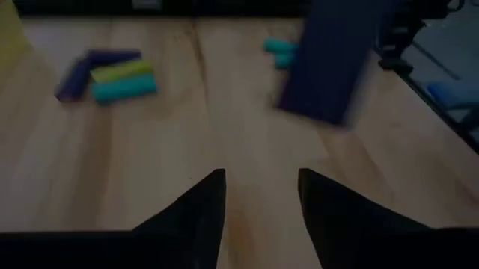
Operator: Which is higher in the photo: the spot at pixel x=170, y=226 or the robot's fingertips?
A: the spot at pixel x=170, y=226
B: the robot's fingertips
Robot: B
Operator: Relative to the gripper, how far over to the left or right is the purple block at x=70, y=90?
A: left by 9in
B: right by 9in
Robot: A
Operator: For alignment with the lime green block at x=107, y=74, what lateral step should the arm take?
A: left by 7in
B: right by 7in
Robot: A
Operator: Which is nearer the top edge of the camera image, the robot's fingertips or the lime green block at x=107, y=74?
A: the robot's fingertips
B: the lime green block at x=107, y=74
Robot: B
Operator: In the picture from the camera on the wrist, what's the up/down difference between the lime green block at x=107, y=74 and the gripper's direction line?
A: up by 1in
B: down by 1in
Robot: A
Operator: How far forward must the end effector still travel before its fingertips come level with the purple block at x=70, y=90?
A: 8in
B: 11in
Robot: A
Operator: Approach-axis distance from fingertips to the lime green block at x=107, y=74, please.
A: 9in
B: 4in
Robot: A
